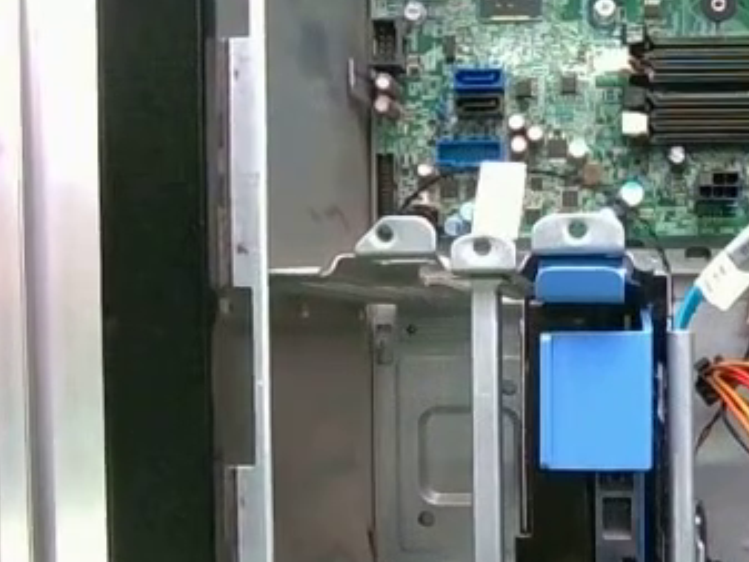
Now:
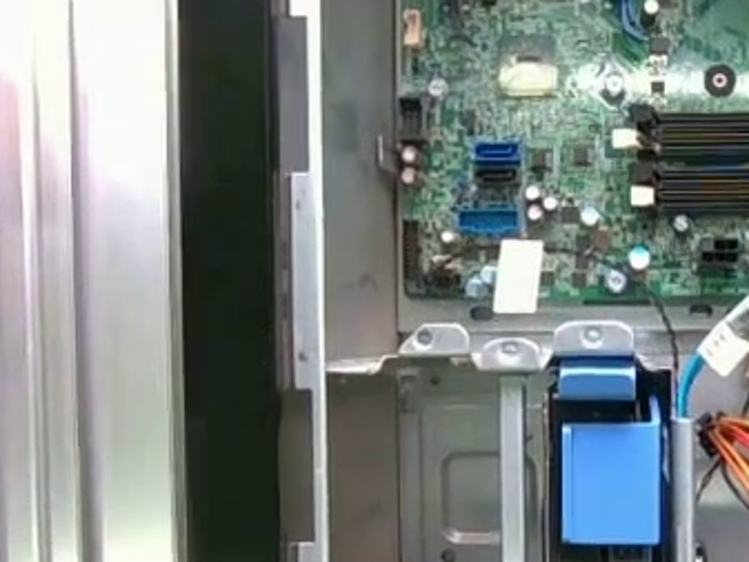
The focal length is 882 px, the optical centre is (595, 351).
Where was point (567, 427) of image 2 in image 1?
[547, 336]
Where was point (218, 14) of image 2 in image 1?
out of view
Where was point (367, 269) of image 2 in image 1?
[335, 201]
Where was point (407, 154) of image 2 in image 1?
[381, 81]
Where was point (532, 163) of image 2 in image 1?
[516, 91]
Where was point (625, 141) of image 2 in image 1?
[616, 64]
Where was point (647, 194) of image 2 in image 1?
[640, 121]
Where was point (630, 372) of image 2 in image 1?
[618, 270]
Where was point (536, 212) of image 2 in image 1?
[520, 143]
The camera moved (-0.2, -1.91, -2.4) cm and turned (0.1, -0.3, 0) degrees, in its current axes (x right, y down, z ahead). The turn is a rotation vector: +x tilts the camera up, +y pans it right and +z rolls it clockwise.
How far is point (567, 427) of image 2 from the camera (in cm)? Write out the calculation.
Same point in image 1: (547, 336)
Lens distortion: small
With the camera's turn undone = (547, 336) rotated by (-0.1, 0.3, 0) degrees = (552, 338)
Shift in y = 338 - 427 = -89 px
Pixels from centre = 338 - 351 = -13 px
Depth = (focal length * move down - pixels from centre * move ahead) / shift = (882 * (-1.91) - (-13) * (-2.4)) / (-89) = (-1684.62 - 31.2) / (-89) = -1715.82 / (-89) = 19.3 cm
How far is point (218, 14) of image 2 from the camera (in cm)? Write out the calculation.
Same point in image 1: out of view, so can't triangulate
Estimated depth ≈ 17.4 cm
